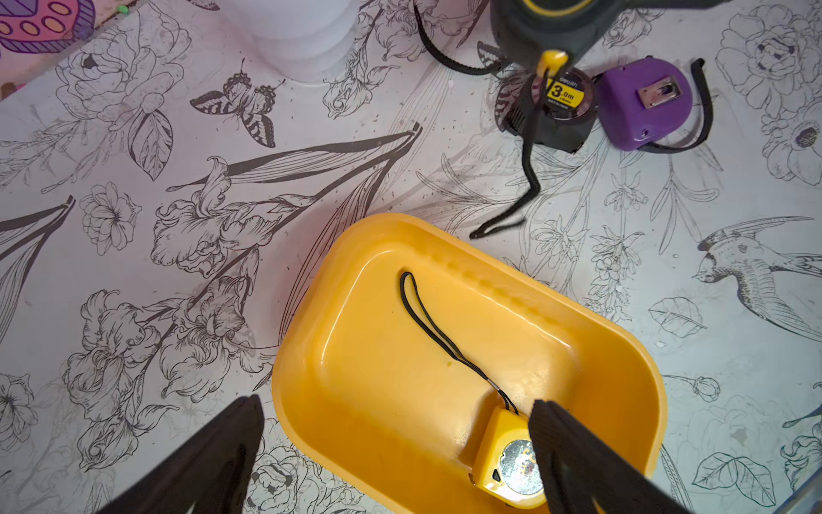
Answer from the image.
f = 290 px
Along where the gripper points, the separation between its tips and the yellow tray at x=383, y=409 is 10.1 centimeters.
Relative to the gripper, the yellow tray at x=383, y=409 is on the left.
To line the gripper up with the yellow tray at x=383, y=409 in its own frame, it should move 1.4 centimeters left and 13.6 centimeters down.
